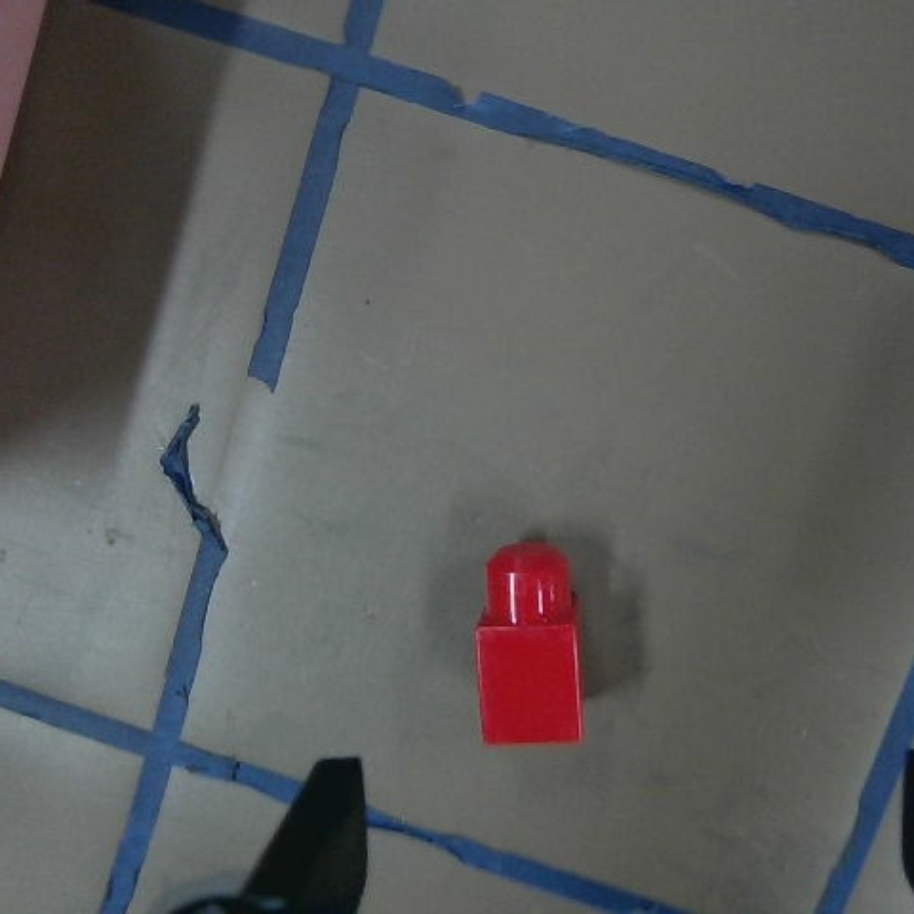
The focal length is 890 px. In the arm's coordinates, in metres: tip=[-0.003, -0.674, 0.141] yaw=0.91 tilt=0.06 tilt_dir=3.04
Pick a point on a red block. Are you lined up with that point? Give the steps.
Red block: pixel (528, 652)
Going straight down, the gripper lands at: (613, 605)
Error right in the image ≈ -0.026 m
Error up in the image ≈ -0.007 m
Image right, in the arm's axes = (cos(yaw), sin(yaw)) = (cos(0.91), sin(0.91)) = (0.614, 0.790)
Image up, in the arm's axes = (-sin(yaw), cos(yaw)) = (-0.790, 0.614)
Move = error right * image right + error up * image up = -0.026 * (0.614, 0.790) + (-0.007) * (-0.790, 0.614) = (-0.010, -0.025) m
Goal = tip + move = (-0.003, -0.674) + (-0.010, -0.025) = (-0.013, -0.699) m
Length of the move = sqrt((-0.010)^2 + (-0.025)^2) = 0.027 m
Lined up (within 0.02 m)? 0.027 >= 0.02, so no
